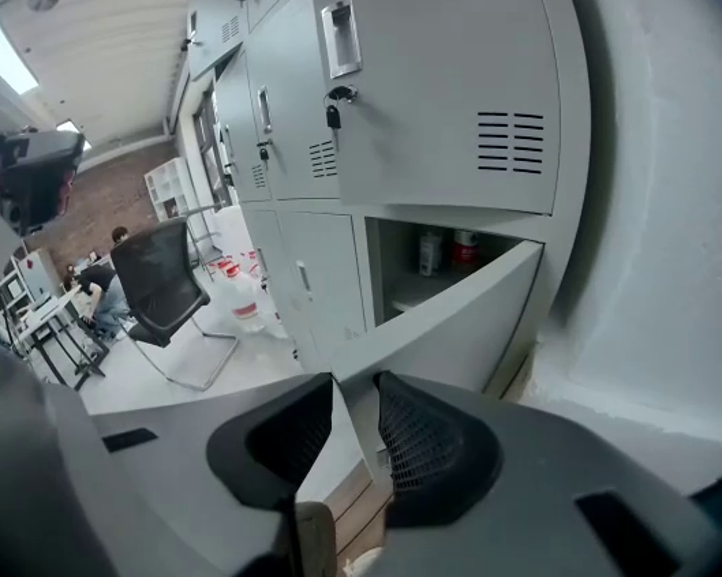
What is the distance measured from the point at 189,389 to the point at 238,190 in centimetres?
132.2

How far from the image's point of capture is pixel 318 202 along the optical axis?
0.392 metres

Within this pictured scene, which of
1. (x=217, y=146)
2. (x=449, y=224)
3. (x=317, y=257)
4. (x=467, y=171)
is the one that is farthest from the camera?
(x=217, y=146)

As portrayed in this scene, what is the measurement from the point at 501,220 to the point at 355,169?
7.46 inches

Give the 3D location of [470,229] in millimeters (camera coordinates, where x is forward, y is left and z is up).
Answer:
(241, -140, 73)

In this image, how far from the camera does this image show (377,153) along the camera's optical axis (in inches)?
8.61

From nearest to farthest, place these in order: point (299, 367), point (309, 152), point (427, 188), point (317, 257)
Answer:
1. point (427, 188)
2. point (309, 152)
3. point (317, 257)
4. point (299, 367)

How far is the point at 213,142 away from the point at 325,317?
3446mm

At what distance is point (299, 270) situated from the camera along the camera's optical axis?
59.3 centimetres

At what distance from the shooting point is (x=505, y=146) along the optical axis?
6.15 inches

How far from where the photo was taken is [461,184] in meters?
0.198

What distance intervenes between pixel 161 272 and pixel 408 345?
136.2 centimetres

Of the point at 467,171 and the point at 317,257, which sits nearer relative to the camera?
the point at 467,171

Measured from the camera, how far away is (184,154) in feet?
8.180

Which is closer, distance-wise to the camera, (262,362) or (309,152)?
(309,152)

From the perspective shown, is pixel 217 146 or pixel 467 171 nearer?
pixel 467 171

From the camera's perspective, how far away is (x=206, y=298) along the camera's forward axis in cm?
117.3

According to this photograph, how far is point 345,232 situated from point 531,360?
0.368m

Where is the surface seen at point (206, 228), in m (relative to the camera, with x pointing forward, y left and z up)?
(3.095, 2.777, 1.049)

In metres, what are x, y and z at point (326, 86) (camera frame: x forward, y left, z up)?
(0.190, 0.041, 0.252)

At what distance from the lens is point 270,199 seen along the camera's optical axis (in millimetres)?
512

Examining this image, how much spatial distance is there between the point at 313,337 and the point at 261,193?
1.797 ft

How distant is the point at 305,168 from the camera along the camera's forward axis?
14.48 inches
